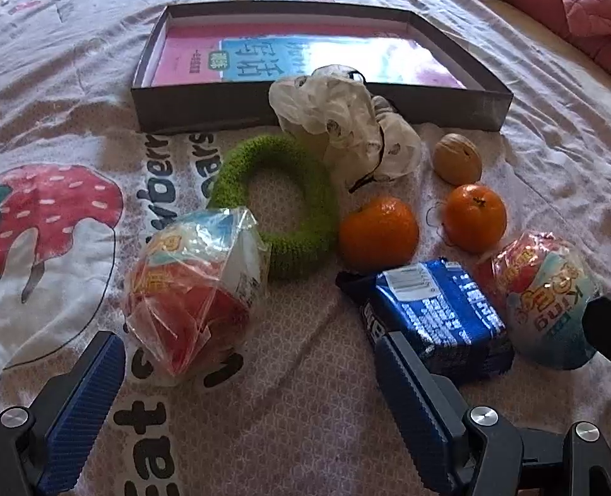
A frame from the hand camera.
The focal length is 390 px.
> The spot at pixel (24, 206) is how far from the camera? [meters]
Its depth is about 0.181 m.
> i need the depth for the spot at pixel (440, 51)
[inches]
Somewhere near 14.8 in.
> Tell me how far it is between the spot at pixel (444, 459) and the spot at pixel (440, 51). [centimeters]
approx 41.9 cm
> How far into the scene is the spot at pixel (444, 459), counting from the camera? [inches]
2.7 in.
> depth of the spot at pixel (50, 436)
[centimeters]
The spot at pixel (50, 436) sits about 6.1 cm away.
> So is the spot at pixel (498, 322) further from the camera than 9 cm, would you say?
Yep.
